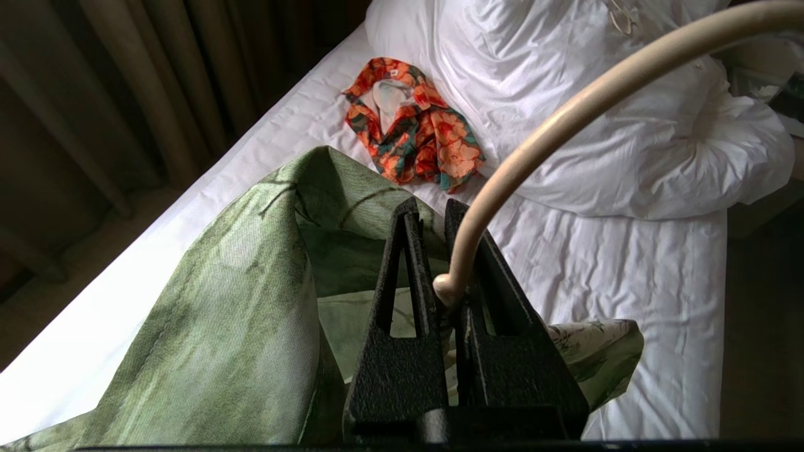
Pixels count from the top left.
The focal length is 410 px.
need width of the collar fabric
Report lengths in cm.
22.7 centimeters
Quick one: depth of the collar fabric? Report lengths in cm.
93.1 centimeters
